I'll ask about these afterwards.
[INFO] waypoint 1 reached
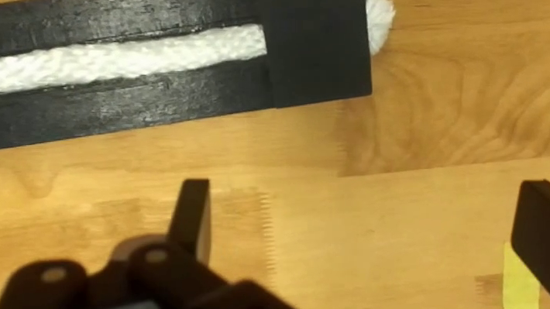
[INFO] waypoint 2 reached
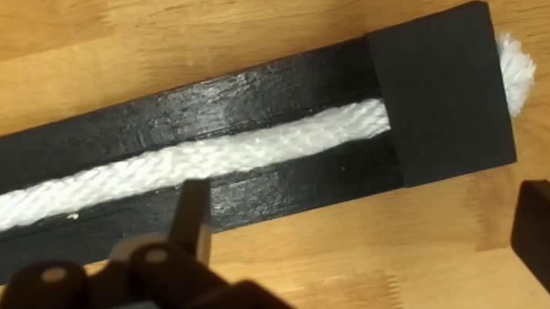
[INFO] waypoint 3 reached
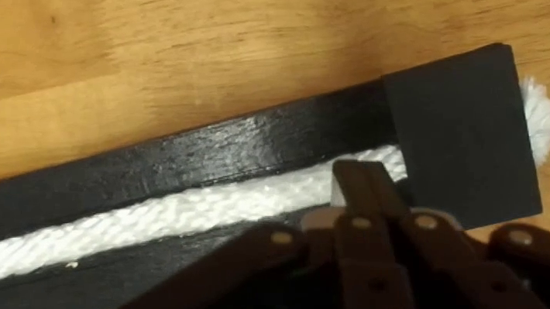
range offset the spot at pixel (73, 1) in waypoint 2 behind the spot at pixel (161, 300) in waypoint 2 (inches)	7
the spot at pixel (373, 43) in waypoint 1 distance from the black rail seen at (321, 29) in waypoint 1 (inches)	1
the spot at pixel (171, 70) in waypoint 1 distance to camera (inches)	10
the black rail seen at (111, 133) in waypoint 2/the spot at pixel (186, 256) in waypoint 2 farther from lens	black rail seen at (111, 133) in waypoint 2
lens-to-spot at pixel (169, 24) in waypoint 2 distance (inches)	11
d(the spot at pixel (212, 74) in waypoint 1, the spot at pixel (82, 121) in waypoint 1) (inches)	3
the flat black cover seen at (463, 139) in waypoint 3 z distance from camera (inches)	9
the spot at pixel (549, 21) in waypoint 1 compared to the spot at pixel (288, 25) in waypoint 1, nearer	spot at pixel (288, 25) in waypoint 1
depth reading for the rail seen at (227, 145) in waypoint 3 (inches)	9
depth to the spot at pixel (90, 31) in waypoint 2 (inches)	12
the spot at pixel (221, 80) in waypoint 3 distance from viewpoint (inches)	11
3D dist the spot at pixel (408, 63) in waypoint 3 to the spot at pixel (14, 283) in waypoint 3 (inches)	8
